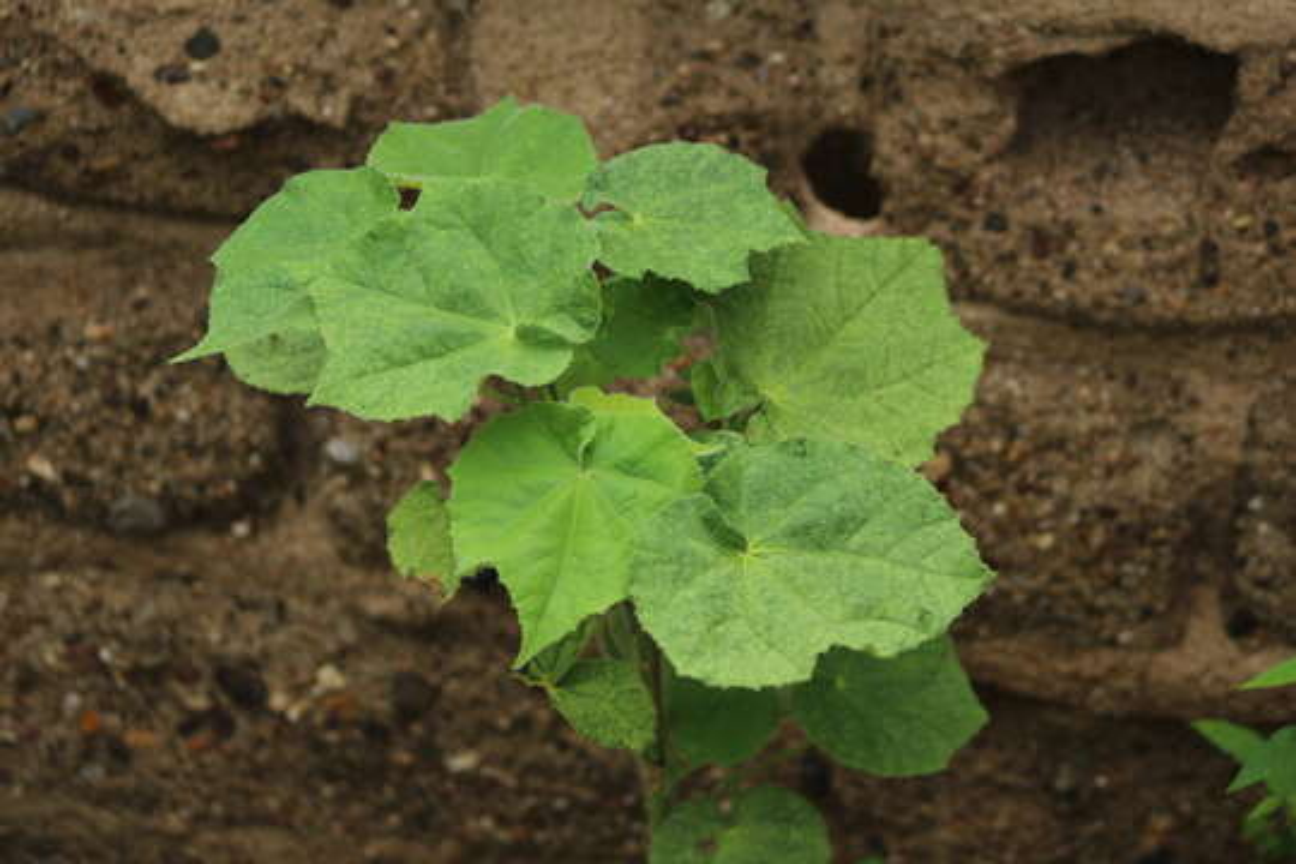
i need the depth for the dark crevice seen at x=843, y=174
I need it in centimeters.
The z-distance from the camera to the dark crevice seen at x=843, y=174 is 80.7 centimetres.
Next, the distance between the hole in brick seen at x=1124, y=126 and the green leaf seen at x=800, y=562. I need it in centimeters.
The distance of the hole in brick seen at x=1124, y=126 from the green leaf seen at x=800, y=562 is about 28.3 centimetres.
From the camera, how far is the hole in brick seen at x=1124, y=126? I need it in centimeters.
The camera depth at the hole in brick seen at x=1124, y=126 is 77.8 centimetres.
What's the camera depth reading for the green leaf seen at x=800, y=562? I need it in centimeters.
The distance between the lens and the green leaf seen at x=800, y=562 is 57.2 centimetres.
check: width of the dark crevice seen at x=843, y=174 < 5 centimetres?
yes
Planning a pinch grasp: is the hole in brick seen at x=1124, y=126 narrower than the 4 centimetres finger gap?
no
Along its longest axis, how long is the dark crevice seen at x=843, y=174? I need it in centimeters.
The maximum extent of the dark crevice seen at x=843, y=174 is roughly 3.6 centimetres.
